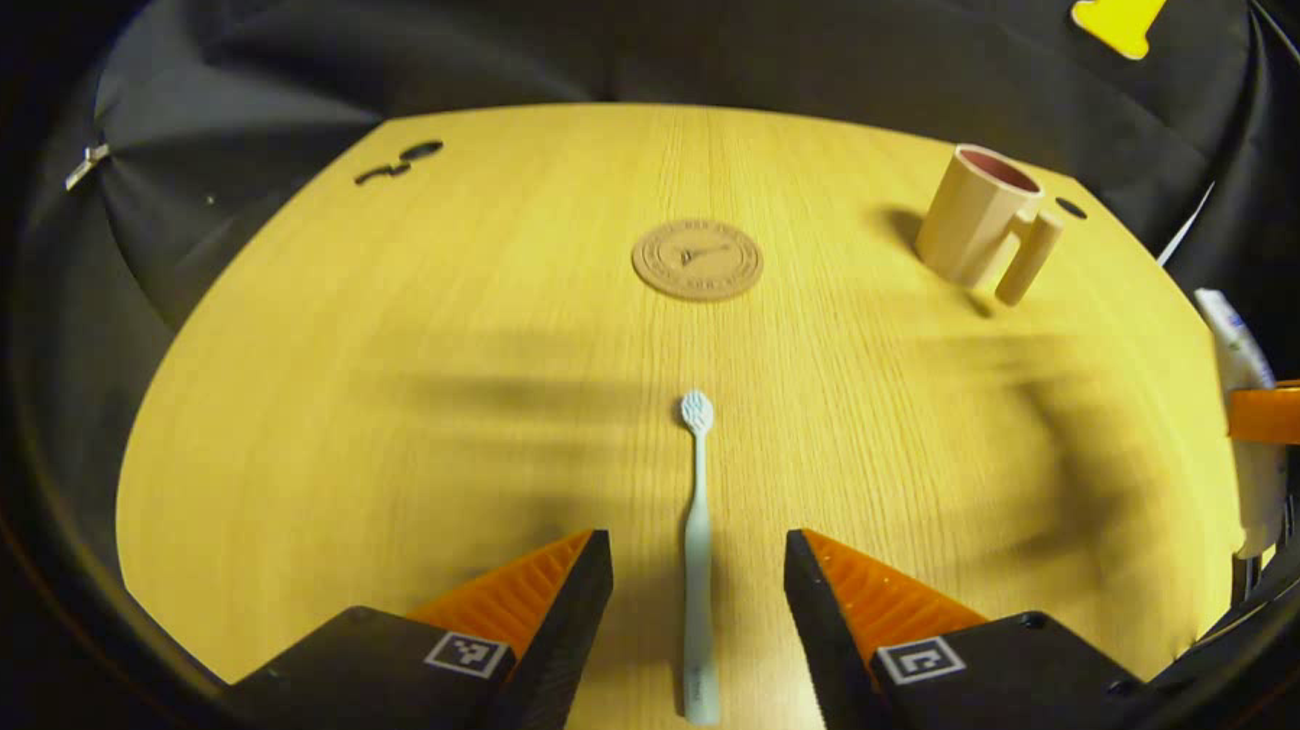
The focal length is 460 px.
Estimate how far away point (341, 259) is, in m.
0.276
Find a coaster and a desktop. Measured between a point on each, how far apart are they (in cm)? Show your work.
Coaster: at (696, 259), depth ≈ 30.4 cm
Desktop: at (389, 411), depth ≈ 20.3 cm
Difference in the image plane ≈ 19.2 cm
Depth difference = 30.4 - 20.3 = 10.1 cm
Total distance = sqrt(difference in the image plane^2 + depth difference^2) = sqrt(19.2^2 + 10.1^2) = 21.7 cm
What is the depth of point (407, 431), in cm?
19.7
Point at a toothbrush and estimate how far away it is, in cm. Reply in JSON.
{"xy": [697, 555], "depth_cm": 17.3}
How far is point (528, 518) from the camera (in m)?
0.179
